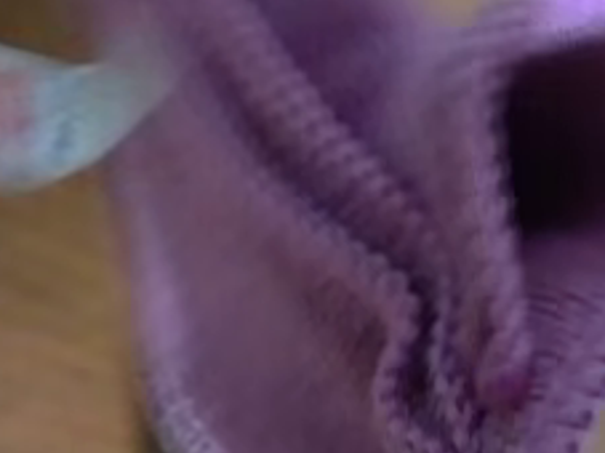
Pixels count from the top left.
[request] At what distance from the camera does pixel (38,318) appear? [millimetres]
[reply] about 183 mm
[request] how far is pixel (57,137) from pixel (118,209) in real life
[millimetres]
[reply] about 22 mm
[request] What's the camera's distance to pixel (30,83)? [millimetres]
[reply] about 173 mm
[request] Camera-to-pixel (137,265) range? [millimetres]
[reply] about 196 mm
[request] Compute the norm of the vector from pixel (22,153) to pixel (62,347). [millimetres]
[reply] about 40 mm
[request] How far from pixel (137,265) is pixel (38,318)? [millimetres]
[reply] about 23 mm
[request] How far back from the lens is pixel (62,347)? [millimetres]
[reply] about 188 mm
